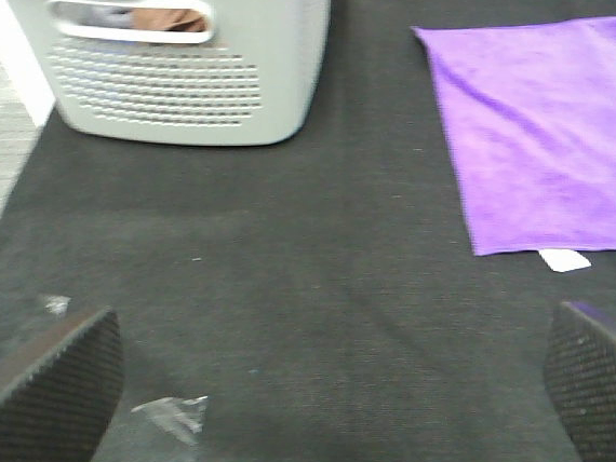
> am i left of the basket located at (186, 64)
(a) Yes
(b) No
b
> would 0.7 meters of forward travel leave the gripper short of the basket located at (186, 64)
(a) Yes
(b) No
b
